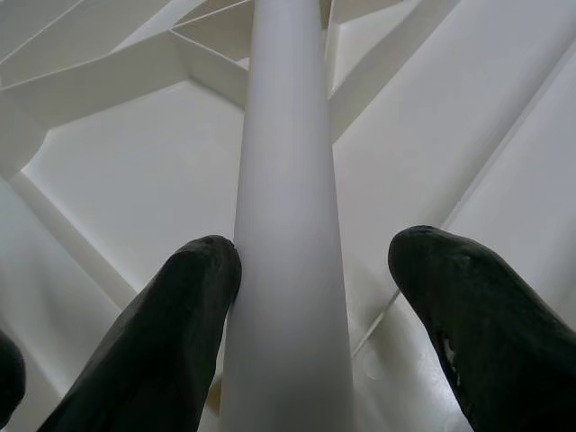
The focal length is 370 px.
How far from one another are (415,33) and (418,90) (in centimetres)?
3.8

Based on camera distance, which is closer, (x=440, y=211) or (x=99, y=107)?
(x=440, y=211)

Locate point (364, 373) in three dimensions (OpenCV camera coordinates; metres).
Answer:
(0.029, 0.060, 0.130)

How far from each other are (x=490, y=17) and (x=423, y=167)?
11.2 cm

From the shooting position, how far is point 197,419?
0.068 m

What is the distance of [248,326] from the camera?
3.65 inches

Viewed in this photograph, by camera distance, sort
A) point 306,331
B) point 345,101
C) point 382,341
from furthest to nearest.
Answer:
1. point 345,101
2. point 382,341
3. point 306,331

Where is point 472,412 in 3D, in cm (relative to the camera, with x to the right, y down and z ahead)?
(3.4, 3.7, 6.5)

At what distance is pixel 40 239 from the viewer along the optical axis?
0.590 feet

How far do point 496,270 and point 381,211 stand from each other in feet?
0.333

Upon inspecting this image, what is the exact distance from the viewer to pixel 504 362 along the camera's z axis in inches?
2.32

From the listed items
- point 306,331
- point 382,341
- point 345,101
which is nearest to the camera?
point 306,331

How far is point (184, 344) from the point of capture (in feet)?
0.203

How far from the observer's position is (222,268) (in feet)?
0.281

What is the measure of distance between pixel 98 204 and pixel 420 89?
0.185 m

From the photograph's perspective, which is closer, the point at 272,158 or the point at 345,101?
the point at 272,158

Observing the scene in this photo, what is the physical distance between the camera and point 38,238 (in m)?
0.180

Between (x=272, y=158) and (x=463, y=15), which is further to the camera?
(x=463, y=15)

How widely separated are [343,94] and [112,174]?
0.433 feet

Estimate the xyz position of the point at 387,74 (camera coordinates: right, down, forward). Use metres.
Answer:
(0.057, -0.075, 0.201)

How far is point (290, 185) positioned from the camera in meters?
0.111

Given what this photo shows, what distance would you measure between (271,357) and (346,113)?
0.456ft

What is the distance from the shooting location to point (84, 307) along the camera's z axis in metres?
0.160
